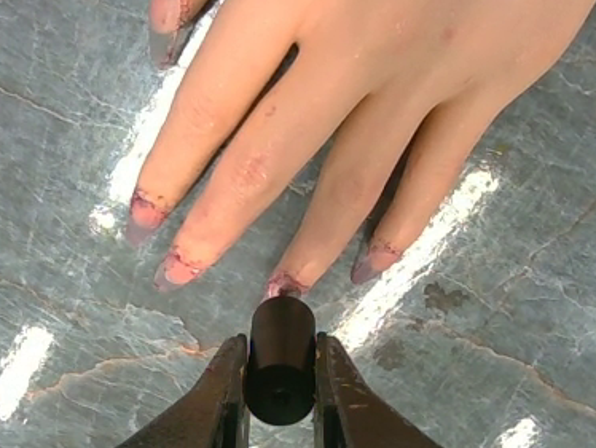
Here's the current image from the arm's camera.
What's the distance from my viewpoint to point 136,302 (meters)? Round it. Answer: 0.20 meters
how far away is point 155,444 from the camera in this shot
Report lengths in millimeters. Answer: 85 millimeters
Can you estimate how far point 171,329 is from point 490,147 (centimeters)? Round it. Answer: 11 centimeters
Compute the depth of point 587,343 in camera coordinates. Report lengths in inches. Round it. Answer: 8 inches
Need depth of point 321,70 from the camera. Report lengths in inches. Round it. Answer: 6 inches
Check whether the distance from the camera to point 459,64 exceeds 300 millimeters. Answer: no
